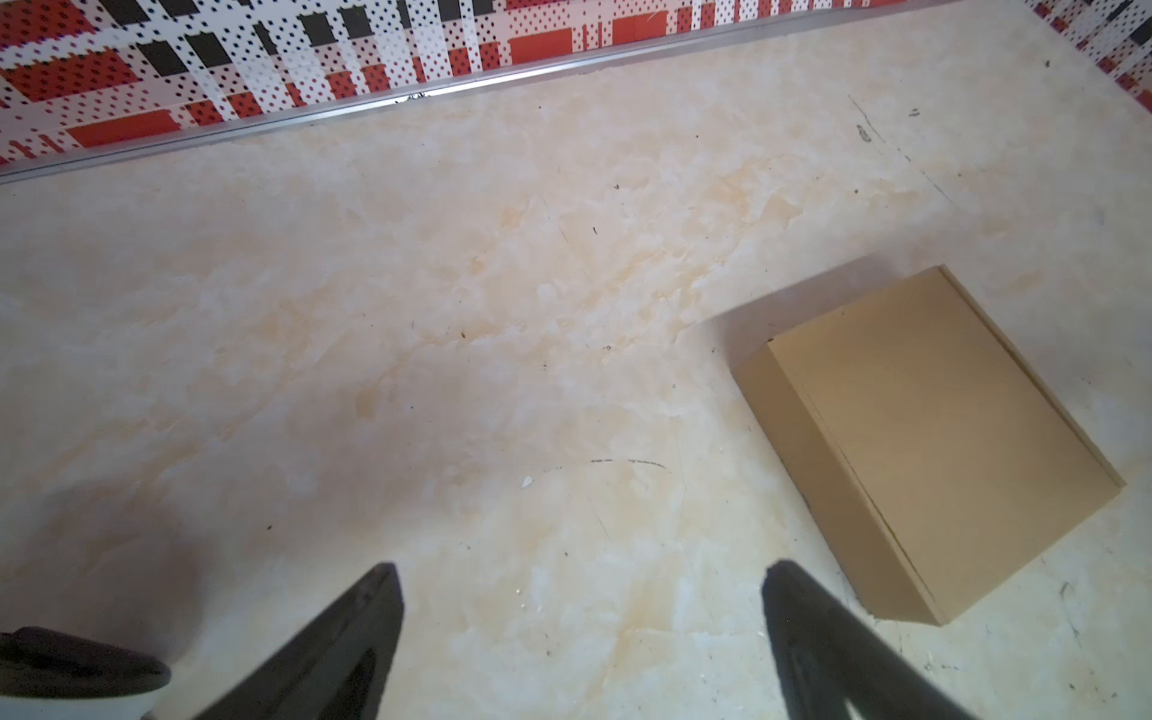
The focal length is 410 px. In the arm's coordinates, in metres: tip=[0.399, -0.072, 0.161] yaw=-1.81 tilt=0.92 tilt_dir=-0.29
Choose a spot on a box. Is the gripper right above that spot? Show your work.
Box: at (945, 471)
Going straight down, the gripper lands at: (561, 576)
Offset right in the image ≈ 0.210 m
Offset up in the image ≈ 0.047 m
Image right, in the arm's axes = (cos(yaw), sin(yaw)) = (cos(-1.81), sin(-1.81)) = (-0.237, -0.972)
Image up, in the arm's axes = (-sin(yaw), cos(yaw)) = (0.972, -0.237)
Move = offset right · image right + offset up · image up = 0.210 · (-0.237, -0.972) + 0.047 · (0.972, -0.237) = (-0.004, -0.215) m
Goal = tip + move = (0.399, -0.072) + (-0.004, -0.215) = (0.395, -0.287) m
Distance to move = √((-0.004)² + (-0.215)²) = 0.215 m
Lined up (within 0.02 m)? 0.215 ≥ 0.02, so no
